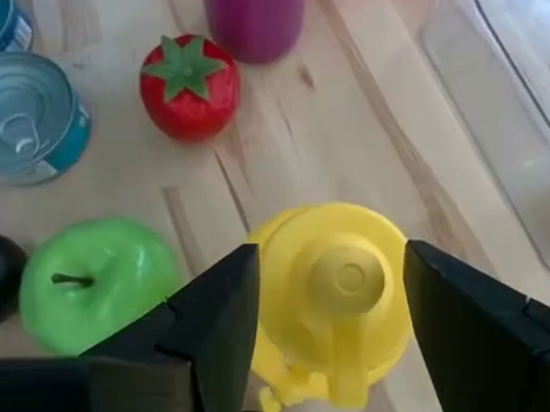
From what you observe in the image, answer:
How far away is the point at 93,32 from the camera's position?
1.139ft

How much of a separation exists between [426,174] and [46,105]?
0.26 m

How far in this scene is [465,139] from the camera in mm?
326

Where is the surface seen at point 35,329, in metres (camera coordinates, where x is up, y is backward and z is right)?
(-0.060, -0.228, -0.116)

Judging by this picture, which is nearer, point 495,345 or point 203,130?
point 495,345

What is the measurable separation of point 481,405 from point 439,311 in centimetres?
1.9

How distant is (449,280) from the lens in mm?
84

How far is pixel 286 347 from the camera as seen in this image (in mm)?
121

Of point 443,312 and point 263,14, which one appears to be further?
point 263,14

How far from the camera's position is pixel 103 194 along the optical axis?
31.4 centimetres

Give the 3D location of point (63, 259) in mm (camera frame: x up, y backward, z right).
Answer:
(-27, -234, -106)

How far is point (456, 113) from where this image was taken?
0.33 m

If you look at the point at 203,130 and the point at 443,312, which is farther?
the point at 203,130

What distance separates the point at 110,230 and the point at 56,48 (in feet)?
0.59

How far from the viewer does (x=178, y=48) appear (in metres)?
0.28

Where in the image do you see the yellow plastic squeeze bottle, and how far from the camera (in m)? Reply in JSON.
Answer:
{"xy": [327, 297], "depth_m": 0.113}

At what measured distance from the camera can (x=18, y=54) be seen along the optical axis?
30.4cm

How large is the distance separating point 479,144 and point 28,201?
320 mm
